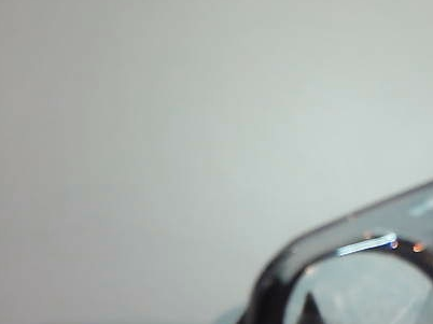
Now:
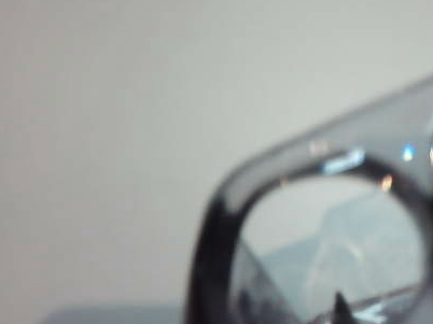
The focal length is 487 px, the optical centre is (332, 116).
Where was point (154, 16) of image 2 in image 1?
[87, 41]
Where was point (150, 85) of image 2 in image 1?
[81, 105]
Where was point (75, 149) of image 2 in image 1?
[10, 163]
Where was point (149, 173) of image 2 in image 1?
[77, 184]
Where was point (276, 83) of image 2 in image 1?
[196, 103]
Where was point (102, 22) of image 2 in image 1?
[38, 46]
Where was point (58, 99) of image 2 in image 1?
out of view
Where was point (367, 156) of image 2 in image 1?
moved
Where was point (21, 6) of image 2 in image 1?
out of view
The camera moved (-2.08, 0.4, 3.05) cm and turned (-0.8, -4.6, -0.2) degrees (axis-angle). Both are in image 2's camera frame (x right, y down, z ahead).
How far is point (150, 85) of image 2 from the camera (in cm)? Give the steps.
Same point in image 1: (81, 105)
Lens distortion: small
Corrected for the turn = (81, 105) rotated by (0.8, 4.6, 0.2) degrees = (129, 98)
Parallax in x = 129 − 150 = -21 px
Pixels from centre = 129 − 332 = -203 px
Depth = (focal length × move right − pixels from centre × move ahead) ÷ parallax = (487 × (-2.08) − (-203) × 3.05) ÷ (-21) = (-1012.96 − (-619.15)) ÷ (-21) = -393.81 ÷ (-21) = 18.8 cm
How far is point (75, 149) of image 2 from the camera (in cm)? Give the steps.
Same point in image 1: (10, 163)
Lens distortion: small
Corrected for the turn = (10, 163) rotated by (0.8, 4.6, 0.2) degrees = (64, 153)
Parallax in x = 64 − 75 = -11 px
Pixels from centre = 64 − 332 = -268 px
Depth = (focal length × move right − pixels from centre × move ahead) ÷ parallax = (487 × (-2.08) − (-268) × 3.05) ÷ (-11) = (-1012.96 − (-817.4)) ÷ (-11) = -195.56 ÷ (-11) = 17.8 cm
